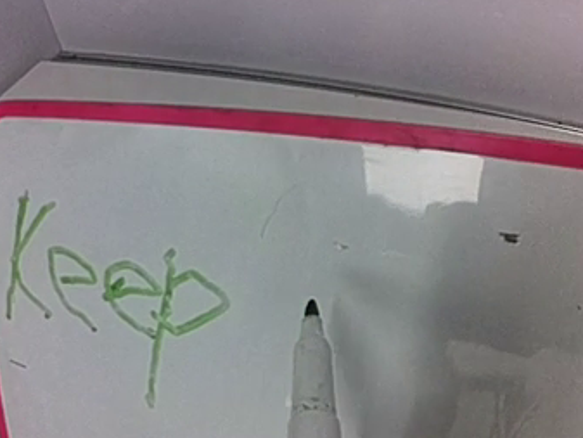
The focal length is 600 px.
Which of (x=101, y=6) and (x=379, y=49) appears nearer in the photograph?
(x=379, y=49)

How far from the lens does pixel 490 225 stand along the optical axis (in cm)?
15.3

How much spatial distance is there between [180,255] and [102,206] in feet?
0.098

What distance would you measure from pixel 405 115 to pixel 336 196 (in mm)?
437

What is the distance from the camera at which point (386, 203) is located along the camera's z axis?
15.9cm

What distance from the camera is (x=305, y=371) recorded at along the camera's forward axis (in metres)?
0.124

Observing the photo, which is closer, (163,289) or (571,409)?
(571,409)

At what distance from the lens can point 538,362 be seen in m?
0.157

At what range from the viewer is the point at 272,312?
17.3 cm

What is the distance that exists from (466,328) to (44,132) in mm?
144

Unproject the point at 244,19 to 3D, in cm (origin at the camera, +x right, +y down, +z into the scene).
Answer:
(-5.5, -23.1, 66.6)

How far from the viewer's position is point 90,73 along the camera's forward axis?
0.737 m

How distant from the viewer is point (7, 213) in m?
0.191

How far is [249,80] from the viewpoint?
2.262 ft

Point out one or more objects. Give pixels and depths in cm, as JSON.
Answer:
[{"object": "marker", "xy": [313, 418], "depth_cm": 11.2}]

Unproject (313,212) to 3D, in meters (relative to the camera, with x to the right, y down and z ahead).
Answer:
(0.006, -0.002, 0.164)

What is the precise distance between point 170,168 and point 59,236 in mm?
48

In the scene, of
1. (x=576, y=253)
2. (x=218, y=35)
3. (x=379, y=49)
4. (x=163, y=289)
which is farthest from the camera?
(x=218, y=35)
